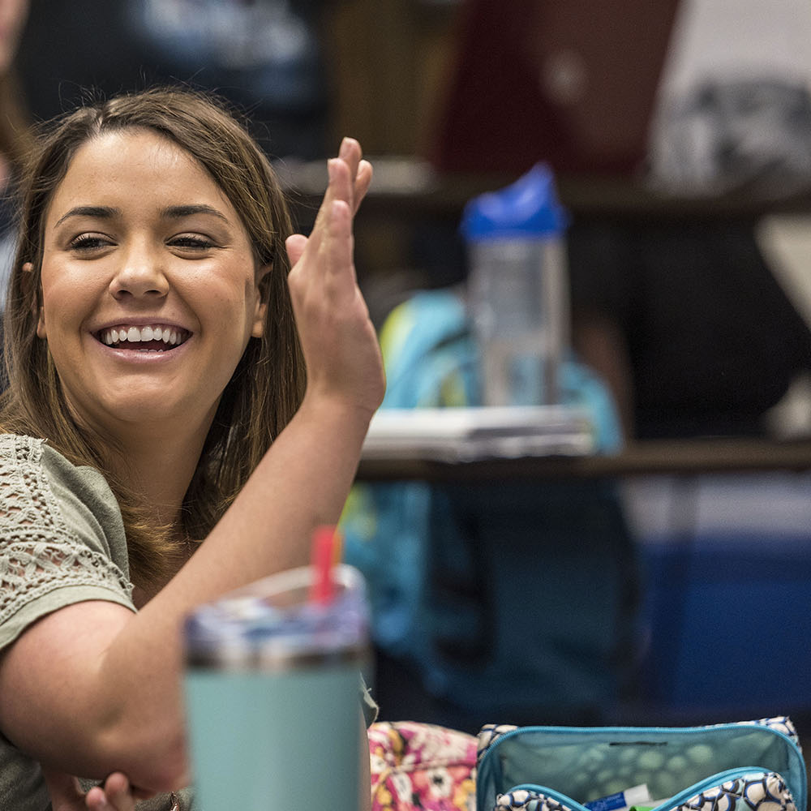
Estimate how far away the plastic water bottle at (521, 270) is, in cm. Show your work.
Edge pixels: (533, 166), (539, 405)
True size ≈ 20.9 cm
Size in the image = sqrt((539 - 533)^2 + (405 - 166)^2) = 239 px
Focal length ≈ 7210 px
Distance = focal length * true size / size in the image = 7210 * 20.9 / 239 = 630.5 cm
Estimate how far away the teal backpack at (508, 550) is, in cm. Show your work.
Edge pixels: (457, 290), (457, 708)
True size ≈ 33.4 cm
Size in the image = 708 - 290 = 418 px
Distance = focal length * true size / size in the image = 7210 * 33.4 / 418 = 576.1 cm
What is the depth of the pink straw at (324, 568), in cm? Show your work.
Edge pixels: (328, 525), (322, 603)
True size ≈ 4.5 cm
Size in the image = sqrt((328 - 322)^2 + (603 - 525)^2) = 78 px
Distance = focal length * true size / size in the image = 7210 * 4.5 / 78 = 416.0 cm
